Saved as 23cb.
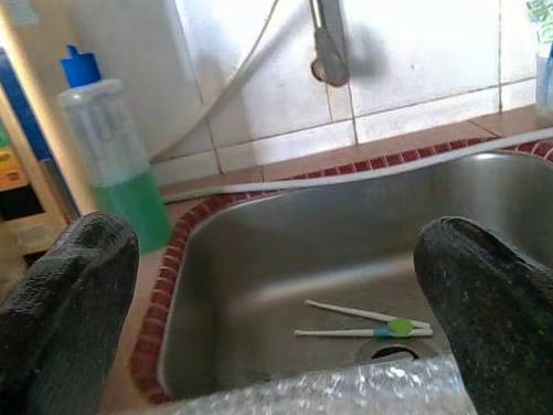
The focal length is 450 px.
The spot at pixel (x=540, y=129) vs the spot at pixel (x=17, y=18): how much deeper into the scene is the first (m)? 0.155m
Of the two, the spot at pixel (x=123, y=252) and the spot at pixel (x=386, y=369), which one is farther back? the spot at pixel (x=386, y=369)
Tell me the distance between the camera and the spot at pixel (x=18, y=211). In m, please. 0.431m
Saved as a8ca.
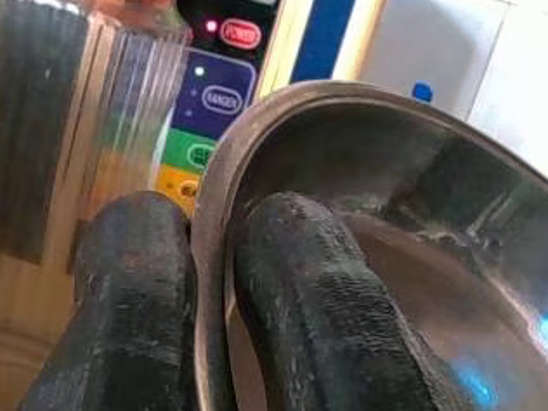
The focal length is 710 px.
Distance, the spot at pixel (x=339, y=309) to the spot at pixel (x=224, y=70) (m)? 0.272m
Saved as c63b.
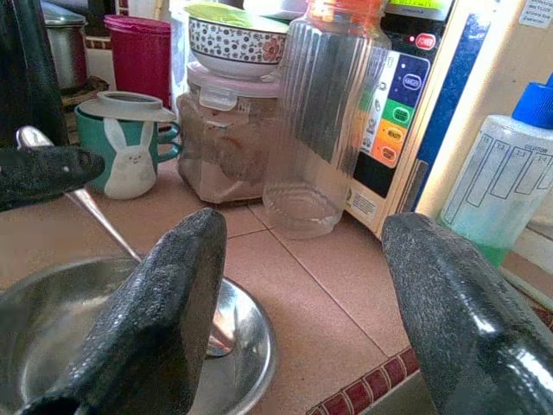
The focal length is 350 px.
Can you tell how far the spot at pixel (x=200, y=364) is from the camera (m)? 0.074m
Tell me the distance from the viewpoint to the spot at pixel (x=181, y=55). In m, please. 0.432m
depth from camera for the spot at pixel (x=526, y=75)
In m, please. 0.270m
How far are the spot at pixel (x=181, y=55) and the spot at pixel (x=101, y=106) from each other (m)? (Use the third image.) 0.141m
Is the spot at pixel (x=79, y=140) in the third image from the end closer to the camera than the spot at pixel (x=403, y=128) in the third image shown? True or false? false
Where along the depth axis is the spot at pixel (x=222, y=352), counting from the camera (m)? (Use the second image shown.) 0.086m
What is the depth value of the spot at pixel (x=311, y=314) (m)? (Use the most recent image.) 0.296m
